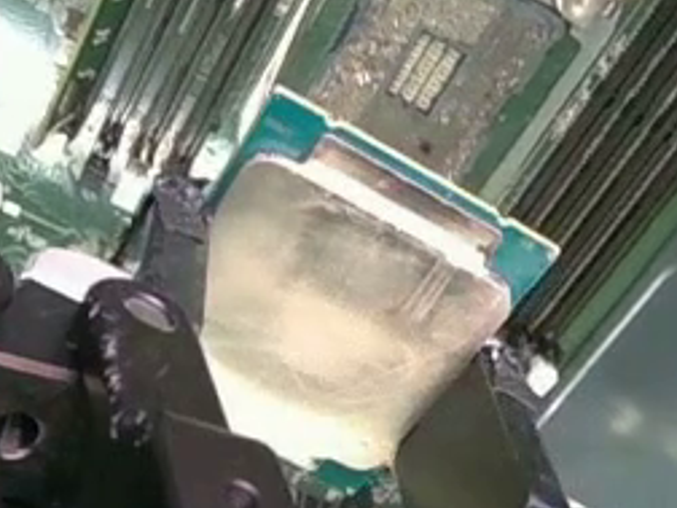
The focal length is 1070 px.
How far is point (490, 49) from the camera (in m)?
0.278
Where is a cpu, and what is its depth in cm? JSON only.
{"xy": [345, 305], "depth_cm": 14.4}
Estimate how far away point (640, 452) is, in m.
0.289
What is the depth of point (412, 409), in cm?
15.5
